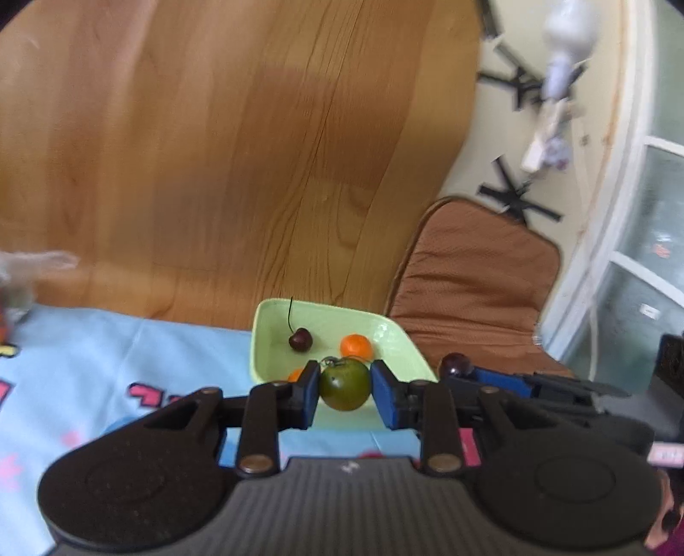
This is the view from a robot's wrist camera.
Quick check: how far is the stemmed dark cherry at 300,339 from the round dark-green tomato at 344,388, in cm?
22.9 cm.

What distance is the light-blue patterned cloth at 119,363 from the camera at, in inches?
10.0 in.

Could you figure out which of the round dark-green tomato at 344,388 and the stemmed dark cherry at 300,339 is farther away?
The stemmed dark cherry.

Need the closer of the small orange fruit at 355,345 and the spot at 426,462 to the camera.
The spot at 426,462.

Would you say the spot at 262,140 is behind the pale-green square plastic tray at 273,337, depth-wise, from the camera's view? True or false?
False.

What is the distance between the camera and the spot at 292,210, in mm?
381 mm.

